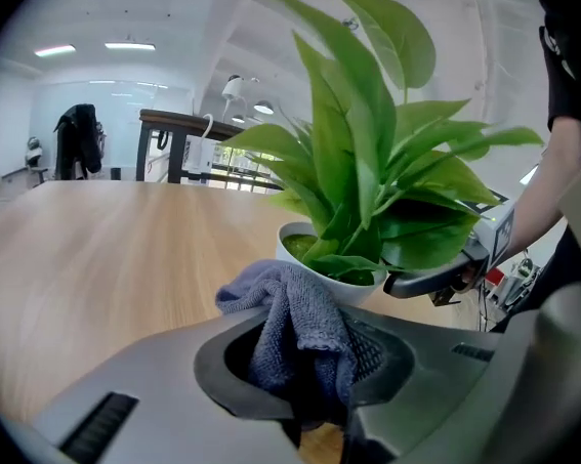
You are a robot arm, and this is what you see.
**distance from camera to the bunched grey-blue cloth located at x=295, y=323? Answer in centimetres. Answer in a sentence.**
In camera coordinates, the bunched grey-blue cloth located at x=295, y=323 has a depth of 7.7cm.

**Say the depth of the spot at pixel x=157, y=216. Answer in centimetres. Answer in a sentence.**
The spot at pixel x=157, y=216 lies at roughly 27.3cm from the camera.

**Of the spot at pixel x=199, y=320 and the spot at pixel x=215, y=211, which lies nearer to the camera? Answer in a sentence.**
Of the two, the spot at pixel x=199, y=320 and the spot at pixel x=215, y=211, the one nearest the camera is the spot at pixel x=199, y=320.

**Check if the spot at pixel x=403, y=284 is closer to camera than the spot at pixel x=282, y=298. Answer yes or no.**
no

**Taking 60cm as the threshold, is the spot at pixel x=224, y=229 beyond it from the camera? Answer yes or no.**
no

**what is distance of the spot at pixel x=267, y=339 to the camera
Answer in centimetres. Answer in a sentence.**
The distance from the camera to the spot at pixel x=267, y=339 comes out to 7.0cm.

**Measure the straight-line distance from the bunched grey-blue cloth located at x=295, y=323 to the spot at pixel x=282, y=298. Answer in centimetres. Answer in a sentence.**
The straight-line distance between the bunched grey-blue cloth located at x=295, y=323 and the spot at pixel x=282, y=298 is 1.7cm.

